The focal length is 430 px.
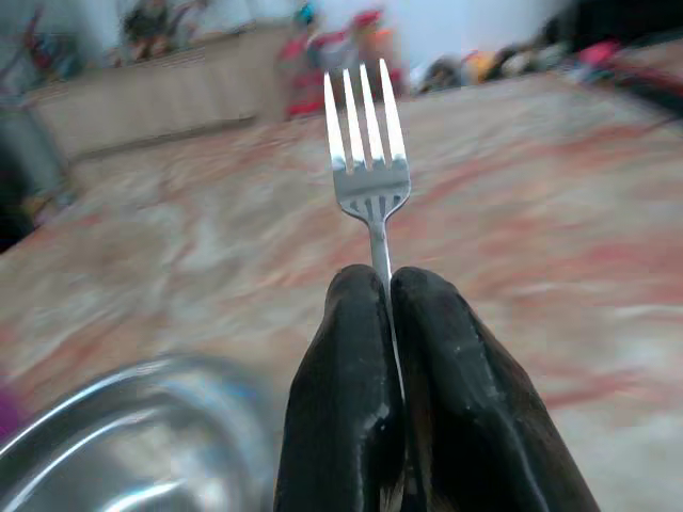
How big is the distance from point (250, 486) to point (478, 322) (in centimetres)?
14.2

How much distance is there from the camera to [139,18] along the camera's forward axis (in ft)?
3.52

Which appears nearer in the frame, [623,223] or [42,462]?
[42,462]

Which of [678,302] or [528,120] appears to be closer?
[678,302]

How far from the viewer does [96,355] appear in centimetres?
35.0

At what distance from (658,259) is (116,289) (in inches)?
18.56

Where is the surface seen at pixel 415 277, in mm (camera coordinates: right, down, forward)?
(15, 5, 87)

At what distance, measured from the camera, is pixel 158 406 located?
0.22m

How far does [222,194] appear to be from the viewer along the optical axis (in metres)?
0.61

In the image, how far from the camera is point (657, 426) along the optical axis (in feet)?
0.67

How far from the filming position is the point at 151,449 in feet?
0.69

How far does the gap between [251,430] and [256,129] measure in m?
0.76

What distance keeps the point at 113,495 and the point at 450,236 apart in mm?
301

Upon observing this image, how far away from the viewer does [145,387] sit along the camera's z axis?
229mm

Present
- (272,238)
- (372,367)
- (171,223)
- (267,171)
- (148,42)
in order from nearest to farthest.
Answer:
(372,367) < (272,238) < (171,223) < (267,171) < (148,42)

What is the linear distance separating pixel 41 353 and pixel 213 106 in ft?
2.55

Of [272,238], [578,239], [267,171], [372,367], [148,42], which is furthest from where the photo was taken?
[148,42]

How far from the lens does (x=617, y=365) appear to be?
0.774ft

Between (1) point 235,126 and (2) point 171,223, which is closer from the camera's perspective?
(2) point 171,223

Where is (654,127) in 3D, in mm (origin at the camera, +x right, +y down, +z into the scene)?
(357, -143, 489)

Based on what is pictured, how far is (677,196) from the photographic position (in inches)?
14.22

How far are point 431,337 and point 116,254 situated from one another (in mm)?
527

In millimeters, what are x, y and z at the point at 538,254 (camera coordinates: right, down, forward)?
(153, 1, 334)
